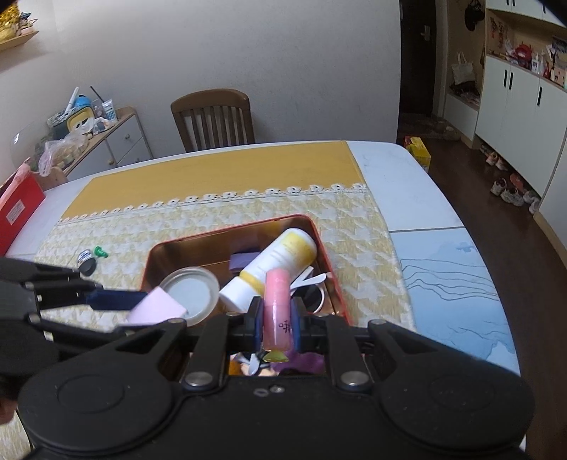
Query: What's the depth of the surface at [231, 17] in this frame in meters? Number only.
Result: 0.780
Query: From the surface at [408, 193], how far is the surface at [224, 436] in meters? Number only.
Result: 0.425
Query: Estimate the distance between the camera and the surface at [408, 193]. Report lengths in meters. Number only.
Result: 0.385
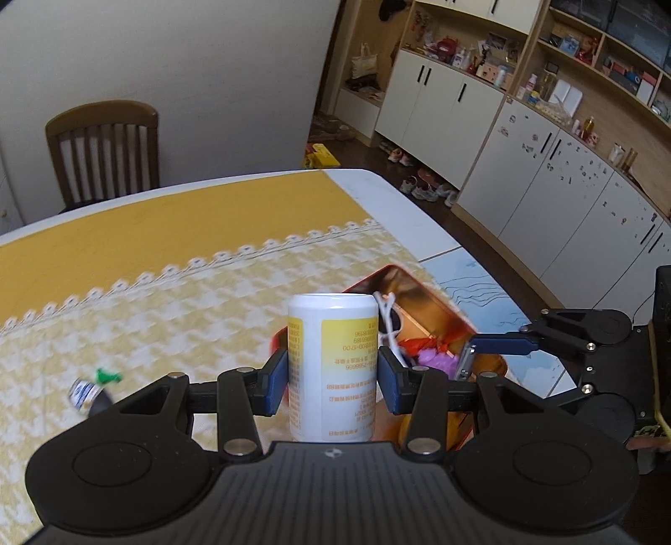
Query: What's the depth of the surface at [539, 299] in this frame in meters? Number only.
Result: 1.714
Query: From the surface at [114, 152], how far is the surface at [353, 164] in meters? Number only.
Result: 1.830
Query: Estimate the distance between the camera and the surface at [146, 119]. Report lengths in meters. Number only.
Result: 0.697
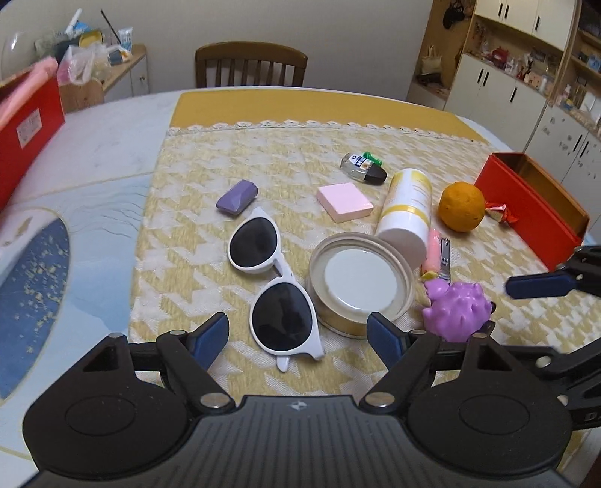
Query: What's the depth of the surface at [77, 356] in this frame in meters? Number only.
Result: 0.139
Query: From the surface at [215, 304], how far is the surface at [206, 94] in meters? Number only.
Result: 0.437
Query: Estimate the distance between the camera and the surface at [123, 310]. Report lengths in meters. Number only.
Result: 0.170
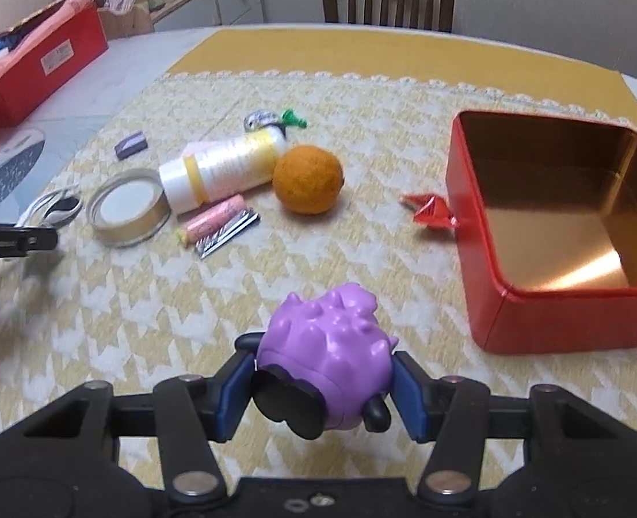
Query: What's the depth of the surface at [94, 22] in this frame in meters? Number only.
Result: 0.656
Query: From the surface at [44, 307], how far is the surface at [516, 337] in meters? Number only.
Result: 0.350
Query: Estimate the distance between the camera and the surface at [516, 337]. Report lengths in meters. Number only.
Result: 0.229
